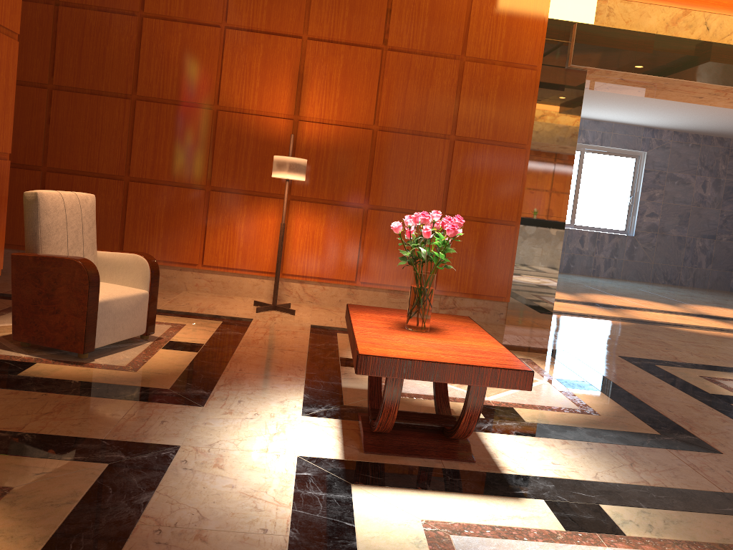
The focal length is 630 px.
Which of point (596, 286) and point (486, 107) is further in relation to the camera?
point (596, 286)

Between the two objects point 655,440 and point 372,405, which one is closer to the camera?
point 372,405

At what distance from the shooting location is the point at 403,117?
643cm

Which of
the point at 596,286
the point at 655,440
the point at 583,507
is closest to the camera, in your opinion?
the point at 583,507

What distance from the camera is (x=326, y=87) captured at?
6.35 meters

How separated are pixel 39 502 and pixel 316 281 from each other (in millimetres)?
4460

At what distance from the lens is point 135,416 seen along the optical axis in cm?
300

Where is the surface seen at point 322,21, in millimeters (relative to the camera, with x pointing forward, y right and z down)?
(6297, -437, -2267)

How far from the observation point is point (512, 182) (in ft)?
21.5

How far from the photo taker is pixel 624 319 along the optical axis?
818 cm

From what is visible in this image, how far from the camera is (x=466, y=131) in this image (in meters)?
6.49

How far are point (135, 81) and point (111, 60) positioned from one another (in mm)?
298

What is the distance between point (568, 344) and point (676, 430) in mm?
2300

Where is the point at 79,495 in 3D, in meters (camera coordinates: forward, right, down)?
(2.22, -1.00, 0.86)

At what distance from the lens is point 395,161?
6.47 meters

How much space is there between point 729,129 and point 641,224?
2630 mm

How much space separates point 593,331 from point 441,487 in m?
4.84

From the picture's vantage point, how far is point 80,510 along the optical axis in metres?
2.13

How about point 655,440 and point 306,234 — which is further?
point 306,234

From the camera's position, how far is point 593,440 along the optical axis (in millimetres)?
3414

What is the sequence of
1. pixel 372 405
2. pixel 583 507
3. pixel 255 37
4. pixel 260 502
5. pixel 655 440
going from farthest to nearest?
1. pixel 255 37
2. pixel 655 440
3. pixel 372 405
4. pixel 583 507
5. pixel 260 502

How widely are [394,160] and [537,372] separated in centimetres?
268

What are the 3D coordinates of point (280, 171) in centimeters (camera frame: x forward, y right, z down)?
(557, -76, -69)
